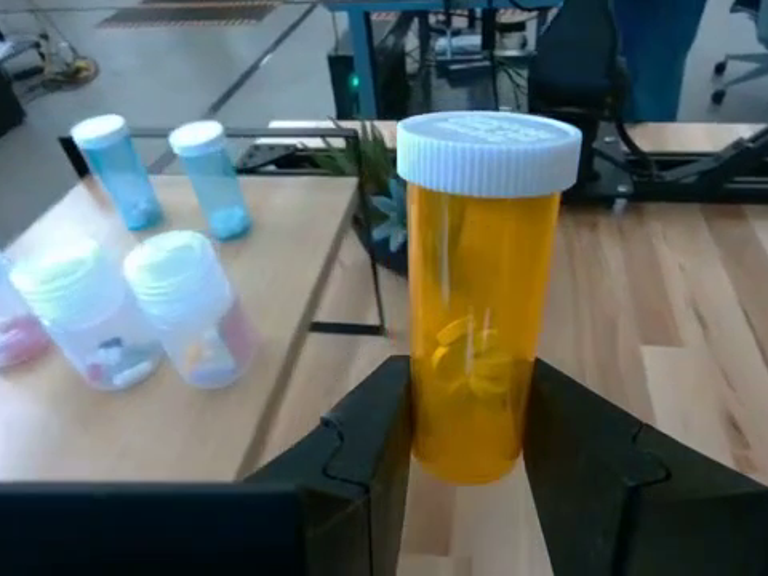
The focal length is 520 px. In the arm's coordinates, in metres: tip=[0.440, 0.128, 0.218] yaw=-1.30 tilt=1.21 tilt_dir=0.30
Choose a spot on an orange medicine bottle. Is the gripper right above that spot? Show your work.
Orange medicine bottle: pixel (482, 304)
Going straight down, the gripper lands at: (473, 382)
Gap right in the image ≈ 0.002 m
Gap up in the image ≈ -0.009 m (measured in the arm's xy plane; from this camera angle, the point appears above the landing spot)
Image right, in the arm's axes = (cos(yaw), sin(yaw)) = (cos(-1.30), sin(-1.30)) = (0.267, -0.964)
Image up, in the arm's axes = (-sin(yaw), cos(yaw)) = (0.964, 0.267)
Move = gap right × image right + gap up × image up = 0.002 × (0.267, -0.964) + (-0.009) × (0.964, 0.267) = (-0.008, -0.004) m
Target = tip + move = (0.440, 0.128) + (-0.008, -0.004) = (0.432, 0.124) m
Distance to move = √((-0.008)² + (-0.004)²) = 0.009 m
Lined up (within 0.02 m)? 0.009 < 0.02, so yes
